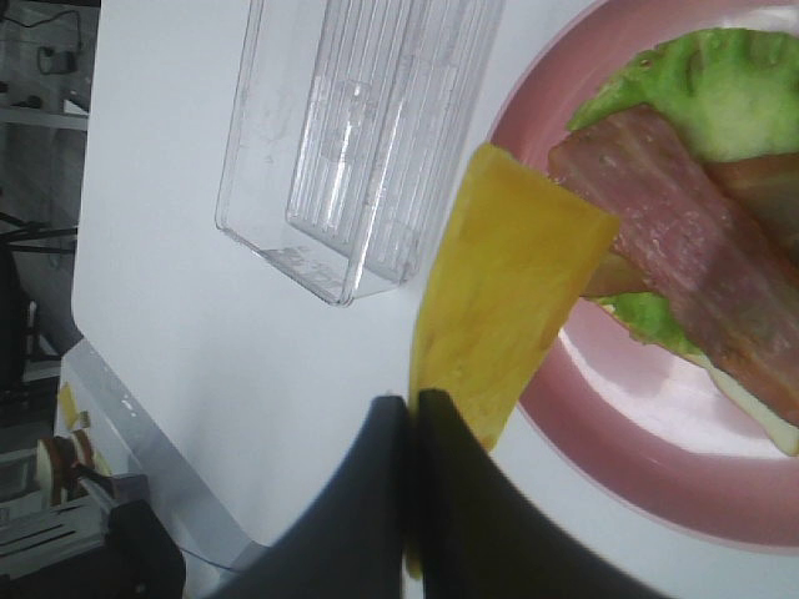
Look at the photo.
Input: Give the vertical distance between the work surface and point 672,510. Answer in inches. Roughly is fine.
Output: 1 in
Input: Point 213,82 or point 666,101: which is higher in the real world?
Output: Point 666,101
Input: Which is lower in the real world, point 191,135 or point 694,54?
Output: Point 191,135
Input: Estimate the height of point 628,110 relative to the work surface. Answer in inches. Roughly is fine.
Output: 1 in
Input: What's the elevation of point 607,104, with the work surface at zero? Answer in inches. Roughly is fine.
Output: 1 in
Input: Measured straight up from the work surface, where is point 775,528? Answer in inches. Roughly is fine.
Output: 1 in
